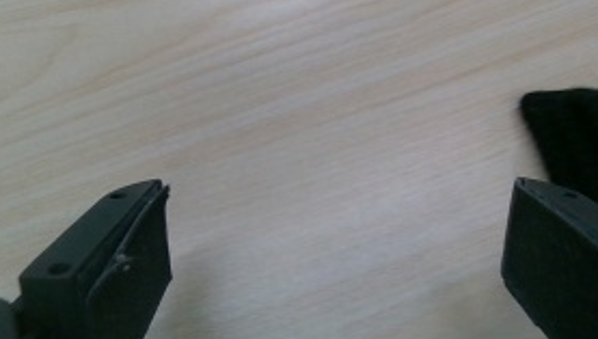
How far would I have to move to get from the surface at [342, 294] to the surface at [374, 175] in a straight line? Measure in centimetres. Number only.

3.4

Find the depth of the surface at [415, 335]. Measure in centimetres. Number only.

11.0

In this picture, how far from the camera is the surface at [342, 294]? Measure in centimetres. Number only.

11.4

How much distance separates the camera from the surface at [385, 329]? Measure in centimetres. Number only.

11.1

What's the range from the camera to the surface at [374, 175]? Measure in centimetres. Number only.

12.9

